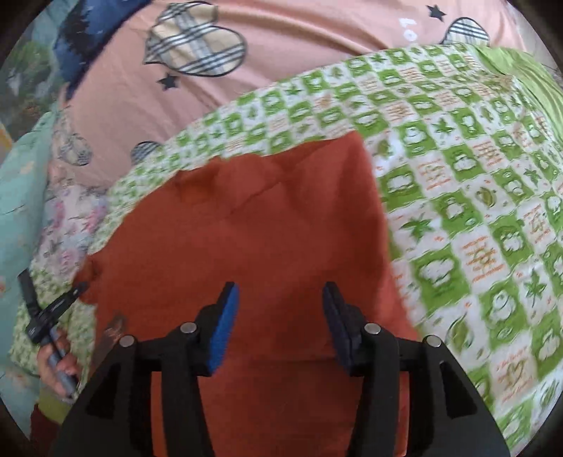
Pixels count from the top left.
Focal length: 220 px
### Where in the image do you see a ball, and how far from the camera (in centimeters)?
I don't see any ball in this image.

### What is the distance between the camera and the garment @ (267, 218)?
23.3 cm

